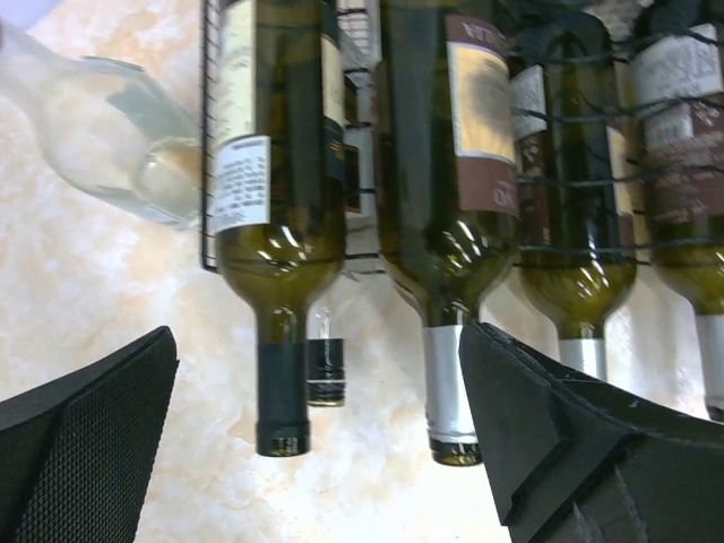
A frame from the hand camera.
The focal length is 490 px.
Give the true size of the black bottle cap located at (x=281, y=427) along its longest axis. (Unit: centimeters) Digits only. 5.7
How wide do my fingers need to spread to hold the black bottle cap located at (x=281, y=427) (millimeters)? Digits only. 25
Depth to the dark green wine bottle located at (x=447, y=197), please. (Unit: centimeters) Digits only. 23.7
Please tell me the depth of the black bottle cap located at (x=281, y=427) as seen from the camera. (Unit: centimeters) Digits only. 25.0
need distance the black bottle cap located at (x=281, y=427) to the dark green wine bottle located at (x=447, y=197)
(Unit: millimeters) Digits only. 142
